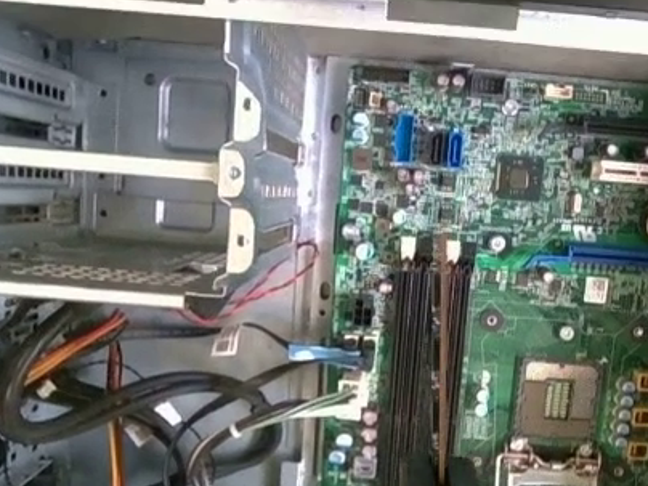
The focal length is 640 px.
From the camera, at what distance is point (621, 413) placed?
30.2 cm

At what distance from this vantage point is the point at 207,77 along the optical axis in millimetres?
332

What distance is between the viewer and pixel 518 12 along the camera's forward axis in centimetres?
15.4

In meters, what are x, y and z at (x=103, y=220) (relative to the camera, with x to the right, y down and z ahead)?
(-0.112, -0.011, 0.340)

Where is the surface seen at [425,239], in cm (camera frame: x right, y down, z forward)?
(5.0, -0.1, 30.6)

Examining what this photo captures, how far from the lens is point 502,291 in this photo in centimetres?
30.9

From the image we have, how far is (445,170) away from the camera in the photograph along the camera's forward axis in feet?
1.007

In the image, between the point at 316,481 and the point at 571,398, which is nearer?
the point at 571,398

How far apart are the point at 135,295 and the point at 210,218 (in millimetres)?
146

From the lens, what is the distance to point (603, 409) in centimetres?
30.9

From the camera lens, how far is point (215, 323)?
33.1 cm

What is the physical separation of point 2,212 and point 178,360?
0.363 feet

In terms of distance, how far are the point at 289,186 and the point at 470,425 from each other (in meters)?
0.152

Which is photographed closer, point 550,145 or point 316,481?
point 550,145

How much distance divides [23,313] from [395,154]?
184 mm

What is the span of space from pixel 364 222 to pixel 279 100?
0.289 feet

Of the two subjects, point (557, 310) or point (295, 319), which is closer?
point (557, 310)

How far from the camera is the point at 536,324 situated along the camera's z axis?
1.015 ft

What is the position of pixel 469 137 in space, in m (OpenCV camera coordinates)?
(0.071, -0.051, 0.305)

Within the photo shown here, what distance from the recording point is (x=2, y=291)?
19.6cm

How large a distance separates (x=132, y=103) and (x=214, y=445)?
0.578 feet
